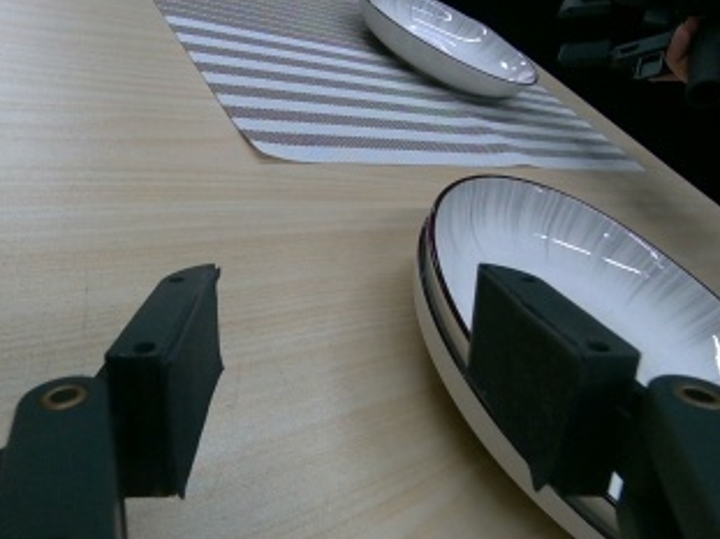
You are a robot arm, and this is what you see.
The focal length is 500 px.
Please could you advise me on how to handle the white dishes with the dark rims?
Grip the rim gently and avoid knocks.
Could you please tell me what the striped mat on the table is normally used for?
It is normally placed under dishes to protect the table and make it look nice.
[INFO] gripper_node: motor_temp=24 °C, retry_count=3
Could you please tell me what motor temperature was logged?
The logged motor temperature was 24 °C.
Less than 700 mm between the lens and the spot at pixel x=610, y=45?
yes
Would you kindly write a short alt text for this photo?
A dark gripper reaches towards stacked white dishes with dark rims on a light wooden table, with another dish on a striped mat behind.
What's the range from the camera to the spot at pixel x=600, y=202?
about 405 mm
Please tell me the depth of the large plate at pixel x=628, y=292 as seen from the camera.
about 266 mm
